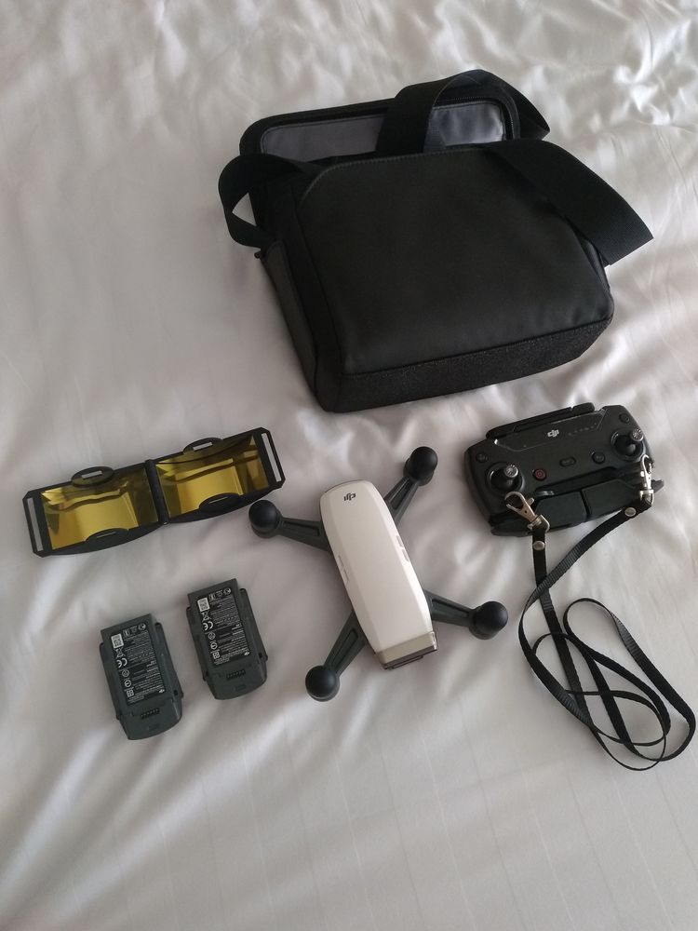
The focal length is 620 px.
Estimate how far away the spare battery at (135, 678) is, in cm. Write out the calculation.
Edges: (122, 622), (157, 735)
True size ≈ 7.8 cm
Apparent size = √((157 - 122)² + (735 - 622)²) = 118 px
Distance = focal length × true size / apparent size = 620 × 7.8 / 118 = 41.0 cm
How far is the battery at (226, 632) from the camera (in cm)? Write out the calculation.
Edges: (210, 586), (243, 696)
True size ≈ 7.8 cm
Apparent size = √((243 - 210)² + (696 - 586)²) = 115 px
Distance = focal length × true size / apparent size = 620 × 7.8 / 115 = 42.1 cm
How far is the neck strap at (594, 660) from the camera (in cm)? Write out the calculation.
Edges: (513, 494), (676, 757)
True size ≈ 21.5 cm
Apparent size = √((676 - 513)² + (757 - 494)²) = 309 px
Distance = focal length × true size / apparent size = 620 × 21.5 / 309 = 43.1 cm
